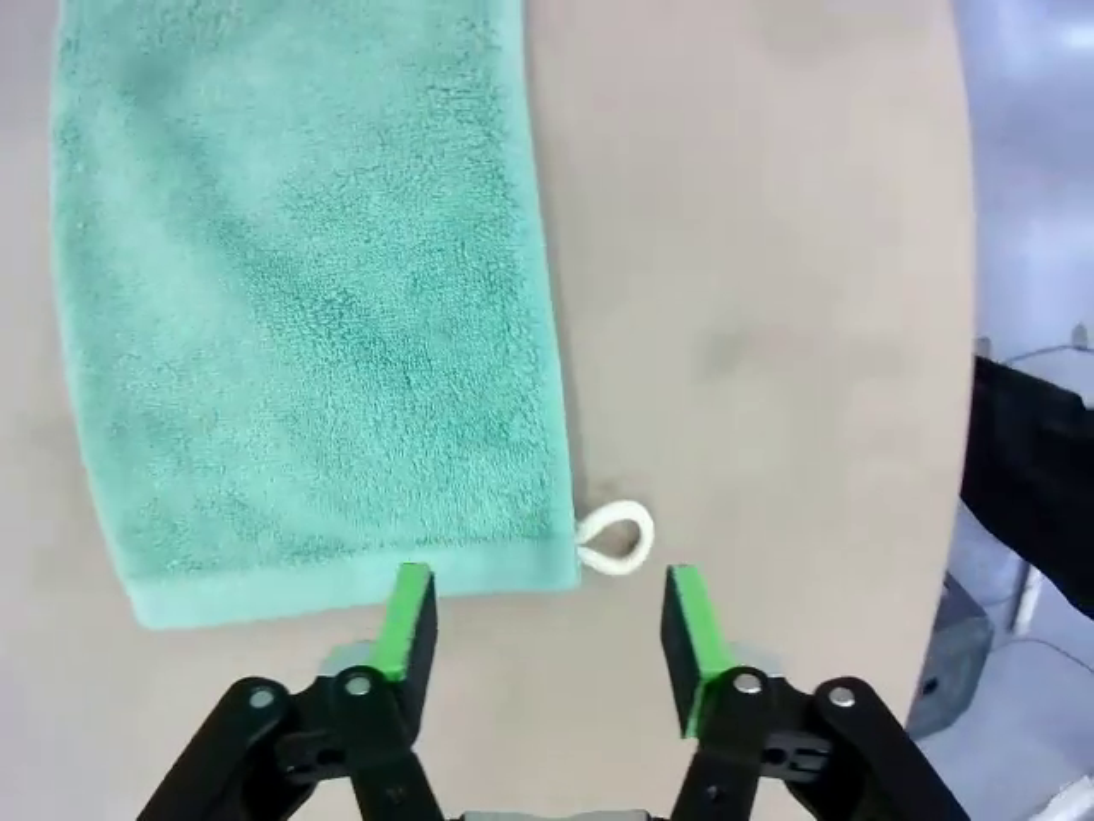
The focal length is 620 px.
width (the white loop tag): 28 millimetres
the white loop tag camera range: 213 millimetres
depth reading for the towel: 185 millimetres
